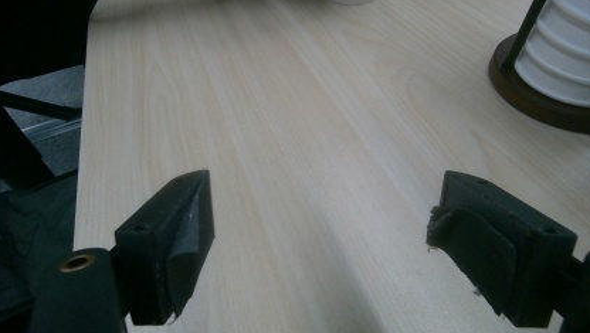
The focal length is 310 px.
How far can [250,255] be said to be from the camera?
16.9 cm

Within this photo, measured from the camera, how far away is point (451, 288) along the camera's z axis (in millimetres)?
149

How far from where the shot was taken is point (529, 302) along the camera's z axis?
0.219 feet

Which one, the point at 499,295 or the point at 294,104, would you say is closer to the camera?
the point at 499,295

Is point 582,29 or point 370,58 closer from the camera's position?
point 582,29

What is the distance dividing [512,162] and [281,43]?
0.21 m

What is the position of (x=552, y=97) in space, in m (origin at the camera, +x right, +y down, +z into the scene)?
(0.164, -0.044, 0.194)

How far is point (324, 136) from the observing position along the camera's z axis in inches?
8.44

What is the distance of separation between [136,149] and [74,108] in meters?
1.16

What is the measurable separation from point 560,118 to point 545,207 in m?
0.07

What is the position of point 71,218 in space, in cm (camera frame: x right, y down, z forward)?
(-19.9, 4.7, 27.3)

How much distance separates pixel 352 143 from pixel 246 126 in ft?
0.26

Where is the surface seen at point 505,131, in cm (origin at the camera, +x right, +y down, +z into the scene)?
(13.9, -2.3, 20.1)

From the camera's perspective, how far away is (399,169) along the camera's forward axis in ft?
0.63

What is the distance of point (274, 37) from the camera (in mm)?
295

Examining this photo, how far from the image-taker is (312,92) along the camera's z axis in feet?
0.80

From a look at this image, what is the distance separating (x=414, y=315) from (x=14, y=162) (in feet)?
1.74

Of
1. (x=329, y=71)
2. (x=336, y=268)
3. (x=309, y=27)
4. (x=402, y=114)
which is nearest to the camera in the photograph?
(x=336, y=268)

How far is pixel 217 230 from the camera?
0.590ft

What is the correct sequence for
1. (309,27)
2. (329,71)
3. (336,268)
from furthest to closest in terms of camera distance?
(309,27), (329,71), (336,268)

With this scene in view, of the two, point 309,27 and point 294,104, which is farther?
point 309,27

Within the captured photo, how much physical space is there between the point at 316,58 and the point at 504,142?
0.516 ft

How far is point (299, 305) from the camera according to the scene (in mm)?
151
